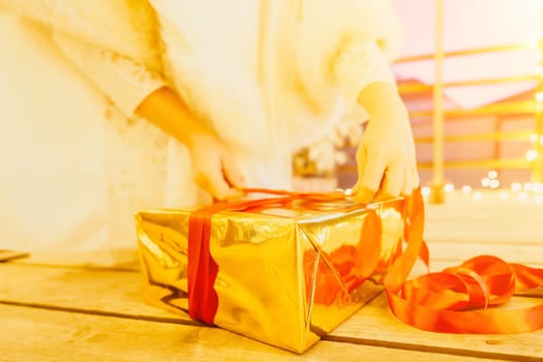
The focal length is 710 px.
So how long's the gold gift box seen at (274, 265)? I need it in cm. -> Estimated 31.0 cm.
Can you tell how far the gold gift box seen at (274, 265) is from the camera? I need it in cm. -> Roughly 82.1 cm.
